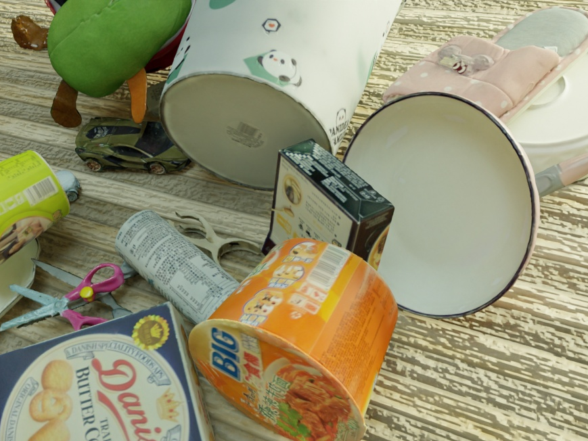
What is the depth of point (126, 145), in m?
0.74
